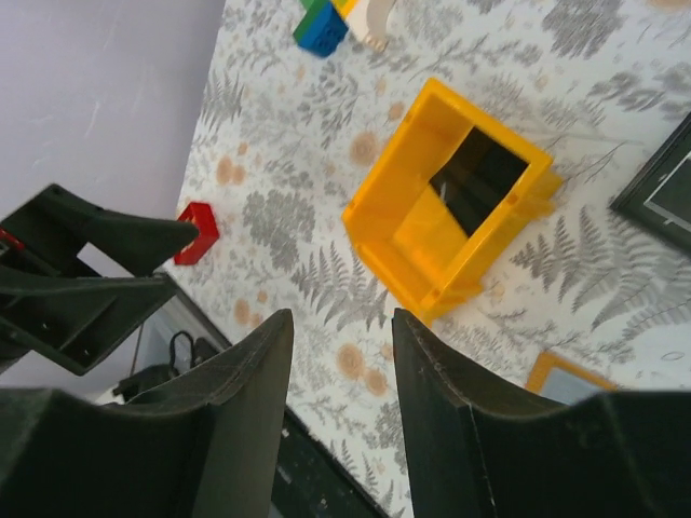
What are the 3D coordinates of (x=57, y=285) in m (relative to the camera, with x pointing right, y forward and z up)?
(-0.174, 0.253, -0.013)

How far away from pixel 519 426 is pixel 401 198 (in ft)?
1.207

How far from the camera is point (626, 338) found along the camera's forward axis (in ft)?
1.002

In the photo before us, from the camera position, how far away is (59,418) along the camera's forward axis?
1.40 inches

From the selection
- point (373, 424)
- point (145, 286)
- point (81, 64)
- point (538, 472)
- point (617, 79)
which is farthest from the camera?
point (81, 64)

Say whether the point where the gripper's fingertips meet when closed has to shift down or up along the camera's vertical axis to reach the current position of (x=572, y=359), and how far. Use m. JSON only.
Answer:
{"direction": "down", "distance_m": 0.056}

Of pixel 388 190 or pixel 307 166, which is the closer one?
pixel 388 190

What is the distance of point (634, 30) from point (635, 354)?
0.767 feet

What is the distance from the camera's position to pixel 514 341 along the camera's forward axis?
35.9 centimetres

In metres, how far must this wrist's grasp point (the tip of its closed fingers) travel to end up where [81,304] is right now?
0.197

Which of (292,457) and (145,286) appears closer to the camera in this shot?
(145,286)

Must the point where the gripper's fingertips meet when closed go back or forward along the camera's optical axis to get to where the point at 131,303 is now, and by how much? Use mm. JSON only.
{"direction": "forward", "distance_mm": 121}

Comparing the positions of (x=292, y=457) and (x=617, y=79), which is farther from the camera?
(x=292, y=457)

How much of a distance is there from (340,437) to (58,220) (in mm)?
361

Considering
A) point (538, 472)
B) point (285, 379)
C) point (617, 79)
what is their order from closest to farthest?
point (538, 472)
point (285, 379)
point (617, 79)

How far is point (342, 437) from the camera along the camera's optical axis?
48.9 centimetres

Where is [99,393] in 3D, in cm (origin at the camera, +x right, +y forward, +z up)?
(-50.7, 86.3, -26.8)

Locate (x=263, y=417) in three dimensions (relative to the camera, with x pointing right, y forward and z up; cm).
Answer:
(-2.0, 10.1, -3.7)

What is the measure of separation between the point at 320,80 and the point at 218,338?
407 mm

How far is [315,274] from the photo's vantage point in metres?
0.521

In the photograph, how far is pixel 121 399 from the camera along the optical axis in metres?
0.524

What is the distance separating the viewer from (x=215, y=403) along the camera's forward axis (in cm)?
6.9

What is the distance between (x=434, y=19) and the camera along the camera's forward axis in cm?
41.2

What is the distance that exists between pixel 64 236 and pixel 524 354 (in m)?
0.379

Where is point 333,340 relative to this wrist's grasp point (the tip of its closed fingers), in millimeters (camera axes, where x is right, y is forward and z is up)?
(-14, 352, -71)

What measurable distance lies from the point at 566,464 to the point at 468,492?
29 millimetres

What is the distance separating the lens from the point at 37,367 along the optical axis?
2.468ft
